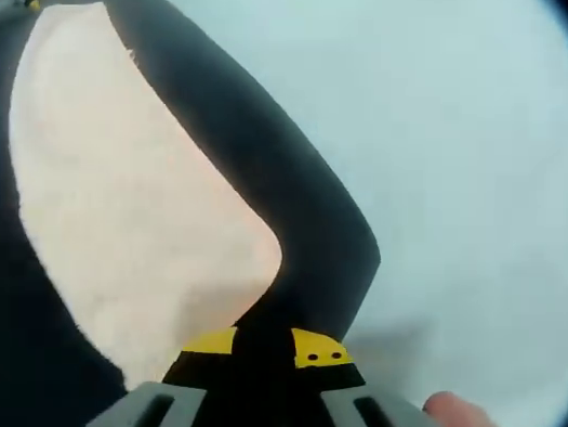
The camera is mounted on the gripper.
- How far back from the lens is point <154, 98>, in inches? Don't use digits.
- Eight inches.
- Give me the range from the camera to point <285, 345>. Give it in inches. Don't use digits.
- Four inches.
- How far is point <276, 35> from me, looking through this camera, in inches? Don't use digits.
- Fourteen inches.
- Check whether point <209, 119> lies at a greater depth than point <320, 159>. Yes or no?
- No.
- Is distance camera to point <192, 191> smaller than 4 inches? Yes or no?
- No.
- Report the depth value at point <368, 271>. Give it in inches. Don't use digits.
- Twelve inches.
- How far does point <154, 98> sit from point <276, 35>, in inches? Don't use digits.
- Eleven inches.
